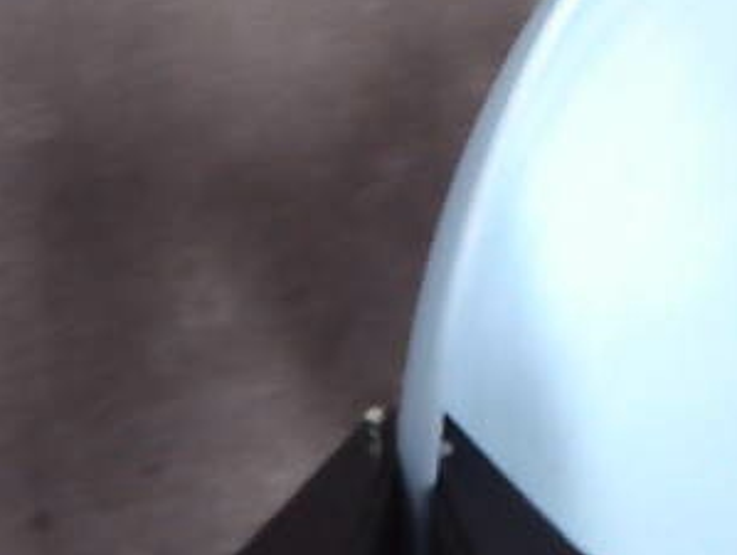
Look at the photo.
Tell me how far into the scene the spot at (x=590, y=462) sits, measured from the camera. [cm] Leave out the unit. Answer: 16.0
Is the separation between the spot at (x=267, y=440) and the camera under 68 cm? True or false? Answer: True
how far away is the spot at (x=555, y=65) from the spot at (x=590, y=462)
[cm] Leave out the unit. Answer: 5.7
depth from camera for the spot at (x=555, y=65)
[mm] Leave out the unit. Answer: 151
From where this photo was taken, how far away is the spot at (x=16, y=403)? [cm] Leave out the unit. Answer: 30.0
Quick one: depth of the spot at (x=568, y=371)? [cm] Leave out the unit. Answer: 15.7
